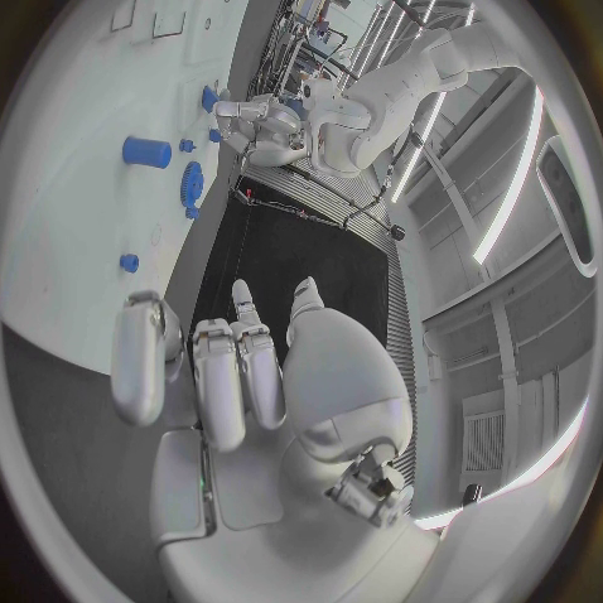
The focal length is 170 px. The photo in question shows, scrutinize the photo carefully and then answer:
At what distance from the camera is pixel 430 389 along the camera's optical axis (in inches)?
60.32

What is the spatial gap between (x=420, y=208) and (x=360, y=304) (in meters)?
2.65

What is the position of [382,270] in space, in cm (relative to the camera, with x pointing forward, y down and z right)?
(133.7, -20.9, 69.0)

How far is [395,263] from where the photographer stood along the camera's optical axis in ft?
5.55

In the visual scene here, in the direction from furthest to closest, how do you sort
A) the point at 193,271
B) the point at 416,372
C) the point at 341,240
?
the point at 416,372, the point at 341,240, the point at 193,271

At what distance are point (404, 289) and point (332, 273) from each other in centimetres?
106.1

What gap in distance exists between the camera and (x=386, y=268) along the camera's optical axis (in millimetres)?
1366

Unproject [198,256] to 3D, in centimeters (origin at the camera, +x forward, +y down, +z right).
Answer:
(39.9, -9.7, -27.5)

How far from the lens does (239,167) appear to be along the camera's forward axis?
2.004 ft

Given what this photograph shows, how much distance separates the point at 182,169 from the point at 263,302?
729 mm

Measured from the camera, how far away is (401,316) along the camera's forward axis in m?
1.51

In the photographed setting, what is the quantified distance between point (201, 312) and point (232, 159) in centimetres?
58.9

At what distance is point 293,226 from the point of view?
103.8cm

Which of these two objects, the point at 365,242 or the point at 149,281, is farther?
the point at 365,242

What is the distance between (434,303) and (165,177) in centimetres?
283.1

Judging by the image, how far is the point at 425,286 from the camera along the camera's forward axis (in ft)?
6.71

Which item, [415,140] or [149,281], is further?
[415,140]

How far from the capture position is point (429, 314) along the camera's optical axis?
1792mm

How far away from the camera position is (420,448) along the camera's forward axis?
125.9 cm

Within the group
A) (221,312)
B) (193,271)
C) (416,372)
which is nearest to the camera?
(193,271)

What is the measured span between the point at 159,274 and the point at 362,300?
118.5 centimetres

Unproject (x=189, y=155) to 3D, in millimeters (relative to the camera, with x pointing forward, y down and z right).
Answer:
(183, -173, -164)

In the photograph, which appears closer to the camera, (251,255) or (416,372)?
(251,255)
